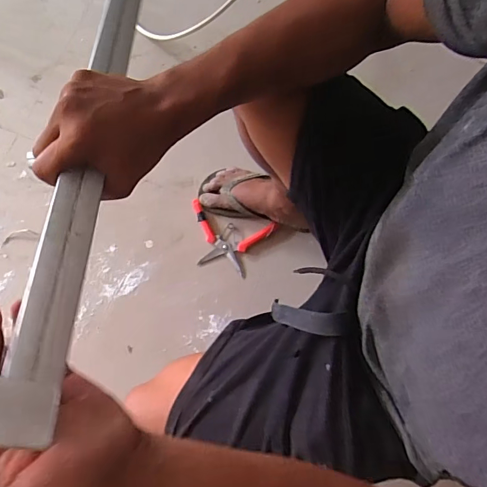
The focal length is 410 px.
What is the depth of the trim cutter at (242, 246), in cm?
82.4
